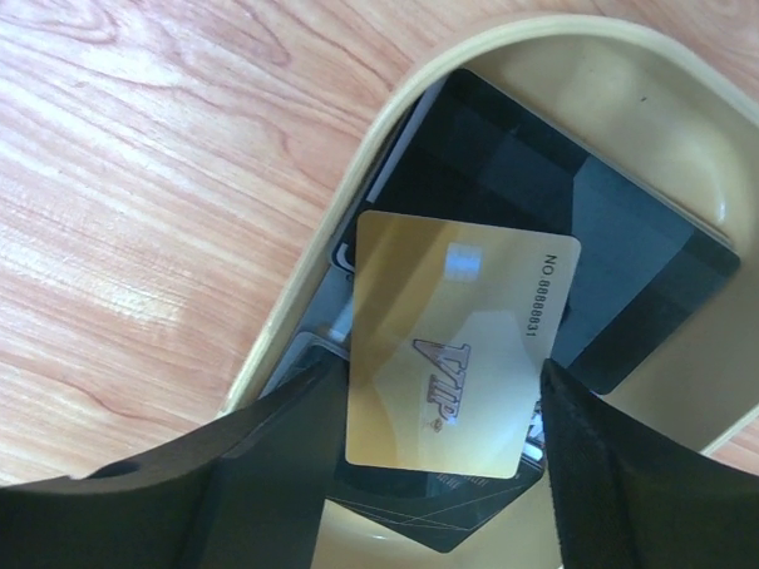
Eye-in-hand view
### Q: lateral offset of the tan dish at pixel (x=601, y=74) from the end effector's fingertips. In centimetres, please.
It comes to 3.8 cm right.

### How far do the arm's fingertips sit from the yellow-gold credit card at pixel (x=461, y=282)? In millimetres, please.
approx 29 mm

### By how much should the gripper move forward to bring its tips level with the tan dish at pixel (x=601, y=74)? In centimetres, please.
Around 3.4 cm to go.

